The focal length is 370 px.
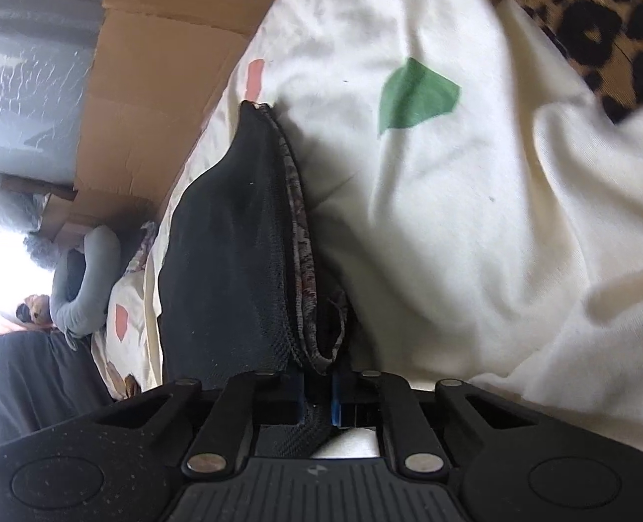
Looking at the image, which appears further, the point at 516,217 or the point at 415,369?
the point at 415,369

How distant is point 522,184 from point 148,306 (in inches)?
23.57

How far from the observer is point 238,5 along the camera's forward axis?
36.9 cm

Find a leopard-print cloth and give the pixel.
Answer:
[621,7]

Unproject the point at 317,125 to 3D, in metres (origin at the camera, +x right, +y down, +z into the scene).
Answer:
(-0.002, -0.086, 0.227)

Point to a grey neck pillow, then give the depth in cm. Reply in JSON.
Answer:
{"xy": [85, 275], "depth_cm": 69.9}

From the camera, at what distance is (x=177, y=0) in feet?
1.125

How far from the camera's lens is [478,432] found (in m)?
0.062

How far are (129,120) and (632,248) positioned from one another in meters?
0.662

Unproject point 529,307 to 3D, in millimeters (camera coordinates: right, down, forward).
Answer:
(64, 14, 100)

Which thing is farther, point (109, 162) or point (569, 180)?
point (109, 162)

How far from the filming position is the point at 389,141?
166 mm

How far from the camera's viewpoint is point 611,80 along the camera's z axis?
0.075m

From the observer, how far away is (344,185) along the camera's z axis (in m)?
0.194

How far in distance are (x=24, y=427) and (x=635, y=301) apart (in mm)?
1024

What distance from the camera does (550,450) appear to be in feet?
0.173

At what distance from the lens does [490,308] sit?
11.4 centimetres

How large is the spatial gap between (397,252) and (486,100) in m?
0.072
